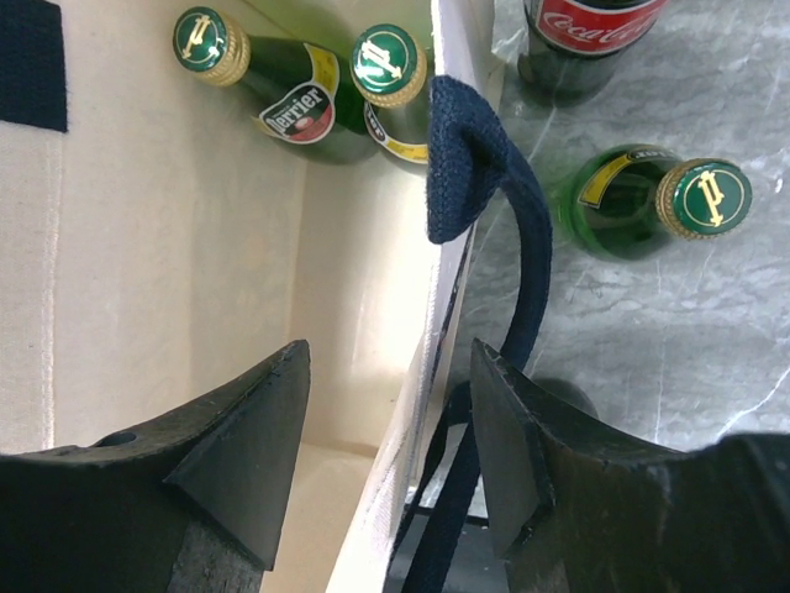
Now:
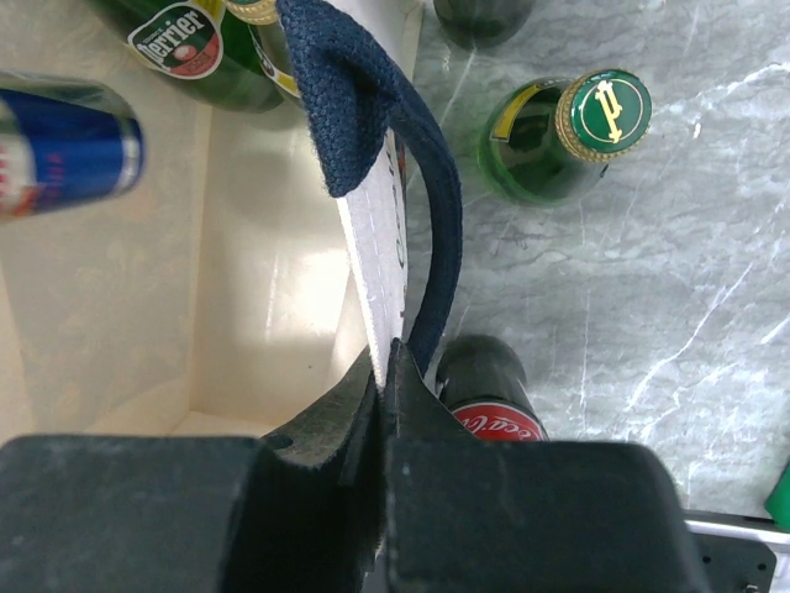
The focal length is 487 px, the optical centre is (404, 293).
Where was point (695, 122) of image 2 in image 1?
[777, 178]
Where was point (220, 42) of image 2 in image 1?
[333, 112]
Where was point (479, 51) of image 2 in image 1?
[559, 110]
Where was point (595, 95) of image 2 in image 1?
[698, 184]
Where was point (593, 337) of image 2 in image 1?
[668, 385]
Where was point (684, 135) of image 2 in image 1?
[765, 190]
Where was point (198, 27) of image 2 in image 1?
[317, 101]
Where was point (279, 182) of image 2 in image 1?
[366, 229]
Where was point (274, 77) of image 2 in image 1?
[383, 142]
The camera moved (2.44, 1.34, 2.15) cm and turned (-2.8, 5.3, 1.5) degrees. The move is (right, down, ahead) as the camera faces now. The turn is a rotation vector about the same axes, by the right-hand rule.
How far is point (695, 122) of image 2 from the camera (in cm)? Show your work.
Same point in image 1: (777, 178)
Lens distortion: small
Without the rotation = (777, 178) rotated by (2.8, -5.3, -1.5) degrees = (711, 152)
Shift in y = 152 - 122 = 30 px
Pixels from centre = 152 - 293 = -141 px
Depth = (focal length × move down - pixels from centre × move ahead) / shift = (487 × 1.34 - (-141) × 2.15) / 30 = (652.58 - (-303.15)) / 30 = 955.73 / 30 = 31.9 cm
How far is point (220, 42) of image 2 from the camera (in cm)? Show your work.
Same point in image 1: (333, 112)
Lens distortion: small
Without the rotation = (333, 112) rotated by (2.8, -5.3, -1.5) degrees = (279, 83)
Shift in x = 279 - 220 = 59 px
Pixels from centre = 279 - 404 = -125 px
Depth = (focal length × move right - pixels from centre × move ahead) / shift = (487 × 2.44 - (-125) × 2.15) / 59 = (1188.28 - (-268.75)) / 59 = 1457.03 / 59 = 24.7 cm
